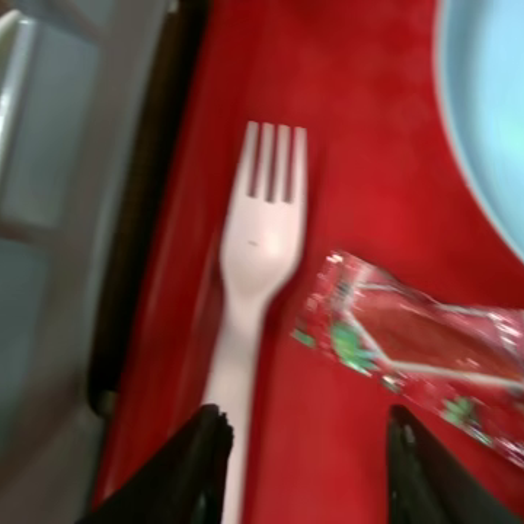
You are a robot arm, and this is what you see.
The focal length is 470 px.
[request] Going 0.2 metres along the direction the fingers point: short of the red tray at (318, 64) still? True or false?
[reply] False.
[request] how far up or down should you move the gripper, in its own frame, to line up on the red tray?
[reply] 0.062 metres up.
[request] The red tray, left or right of the fingertips, and how much?
[reply] 0.004 metres right.
